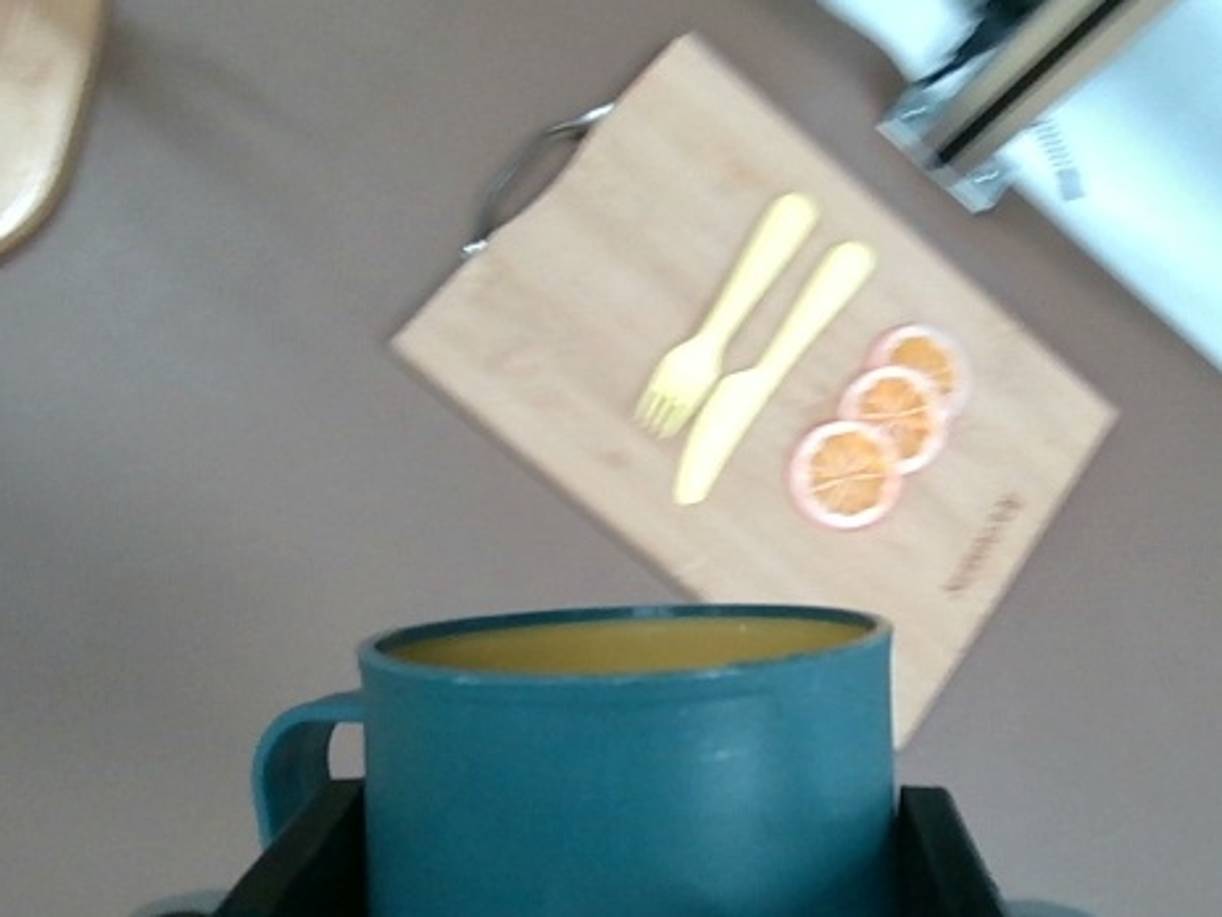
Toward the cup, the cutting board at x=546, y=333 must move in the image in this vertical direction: down.
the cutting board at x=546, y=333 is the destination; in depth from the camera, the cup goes farther
